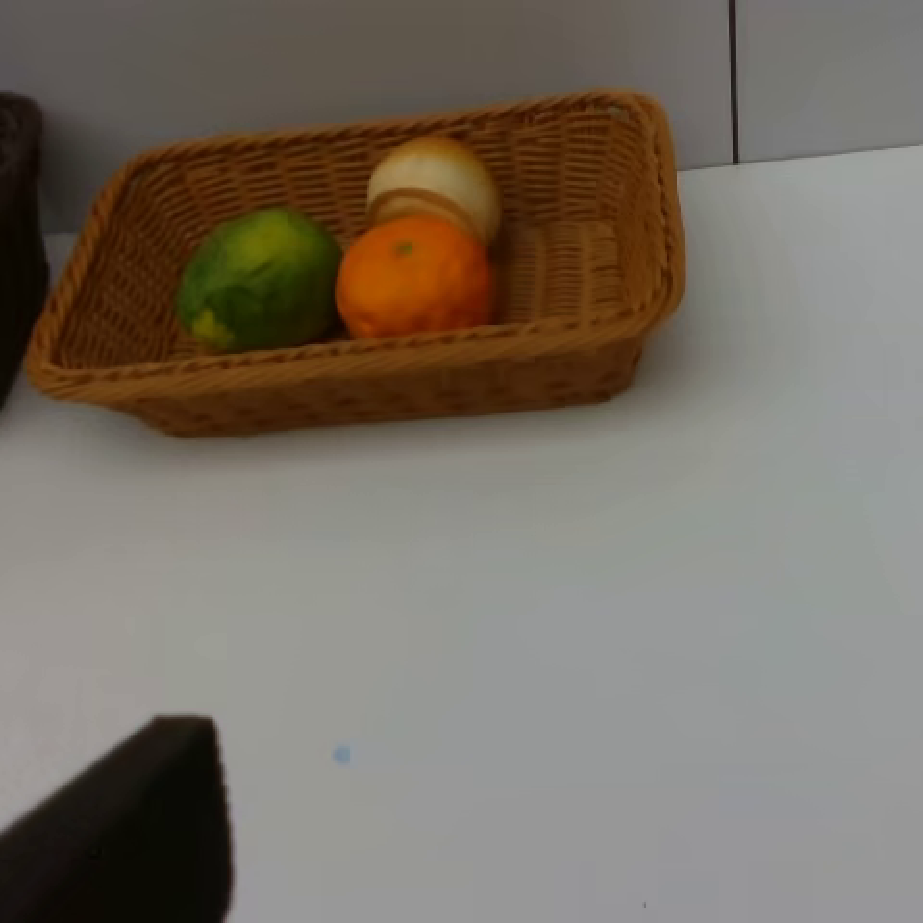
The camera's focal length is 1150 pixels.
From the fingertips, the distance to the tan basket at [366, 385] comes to 42 cm.
